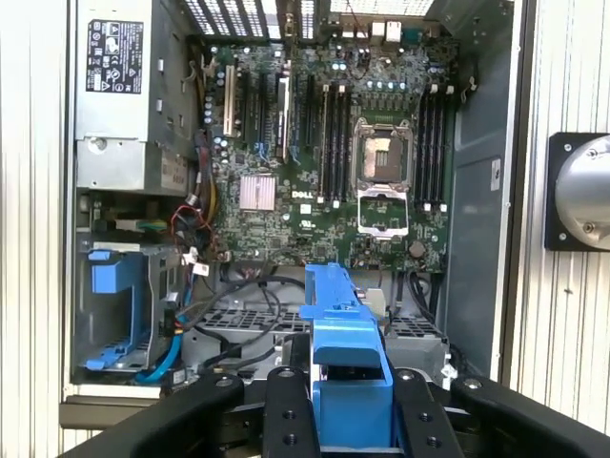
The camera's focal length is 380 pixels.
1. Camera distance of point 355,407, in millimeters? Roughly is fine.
106 mm
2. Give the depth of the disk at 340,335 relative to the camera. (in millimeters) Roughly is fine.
117 mm
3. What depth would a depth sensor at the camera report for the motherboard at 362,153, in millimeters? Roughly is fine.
489 mm
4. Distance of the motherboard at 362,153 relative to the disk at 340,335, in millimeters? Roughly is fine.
401 mm
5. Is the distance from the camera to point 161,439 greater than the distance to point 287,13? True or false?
false
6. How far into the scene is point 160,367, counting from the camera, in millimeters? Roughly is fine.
358 mm
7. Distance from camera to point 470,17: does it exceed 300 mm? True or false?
true
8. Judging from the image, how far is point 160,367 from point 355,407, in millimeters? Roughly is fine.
305 mm
